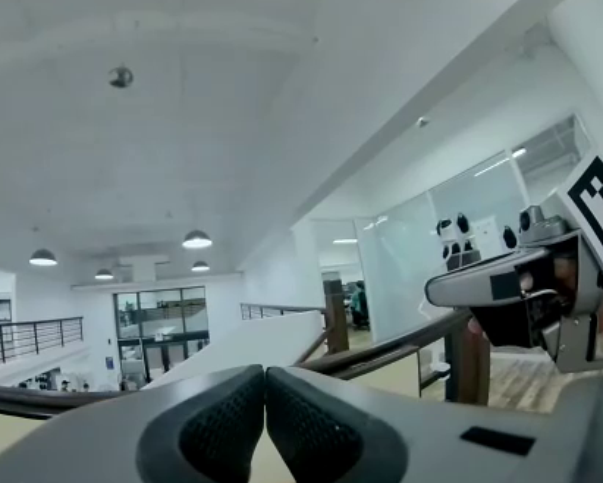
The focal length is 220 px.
### Does the camera see the spot at (173,188) at a greater distance than the spot at (207,125)?
yes

### What's the camera depth reading for the spot at (341,301)?
7.4 ft

### What is the depth value of the spot at (368,276)?
12.9 ft

### What distance separates the spot at (376,71) from the camera?
4.4 ft

### Please tell me the depth of the spot at (282,71) as seen from the camera.
7.2 ft

### From where this photo was taken, how far away is the spot at (374,94)?
4.6 ft

